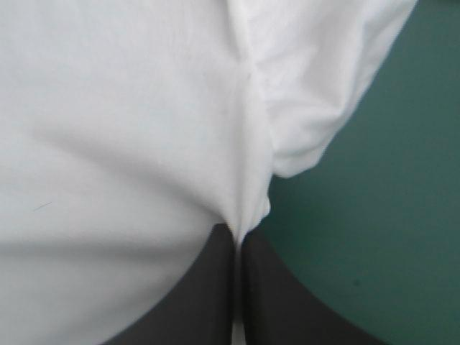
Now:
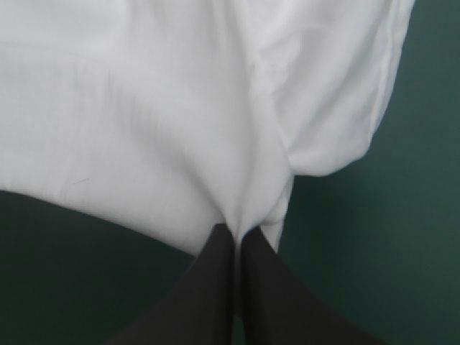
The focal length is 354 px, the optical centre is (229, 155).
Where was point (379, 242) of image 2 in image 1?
out of view
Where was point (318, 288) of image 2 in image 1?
out of view
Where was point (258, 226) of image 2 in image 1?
on the gripper
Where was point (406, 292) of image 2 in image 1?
out of view
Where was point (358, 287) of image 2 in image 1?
out of view
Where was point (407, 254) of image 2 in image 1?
out of view
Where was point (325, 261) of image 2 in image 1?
out of view
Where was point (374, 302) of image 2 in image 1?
out of view
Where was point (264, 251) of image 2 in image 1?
on the gripper
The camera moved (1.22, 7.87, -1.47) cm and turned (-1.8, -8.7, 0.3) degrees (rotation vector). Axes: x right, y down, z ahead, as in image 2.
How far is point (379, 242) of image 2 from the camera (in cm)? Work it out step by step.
Same point in image 1: out of view, so can't triangulate
Depth by eye ≈ 20.5 cm
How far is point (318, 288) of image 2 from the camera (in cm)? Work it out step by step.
Same point in image 1: out of view, so can't triangulate
Depth by eye ≈ 21.4 cm
